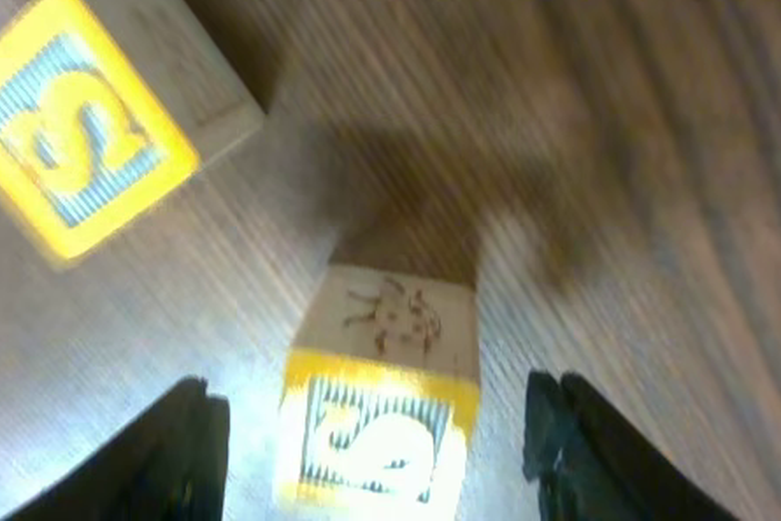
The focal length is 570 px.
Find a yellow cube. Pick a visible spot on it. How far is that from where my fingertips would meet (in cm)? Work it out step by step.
Where the fingertips would meet: at (343, 412), depth ≈ 9.5 cm
Yellow cube: at (378, 413), depth ≈ 8.5 cm
Forward = object depth − fingertip depth = 8.5 − 9.5 = -1.0 cm
Right of the fingertips ≈ 0.5 cm
Down from the fingertips ≈ -0.3 cm
Straight-line distance = √(forward² + right² + down²) = √((-1.0)² + 0.5² + (-0.3)²) = 1.2 cm
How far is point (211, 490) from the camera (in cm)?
9.0
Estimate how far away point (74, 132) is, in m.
0.082
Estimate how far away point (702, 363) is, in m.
0.110
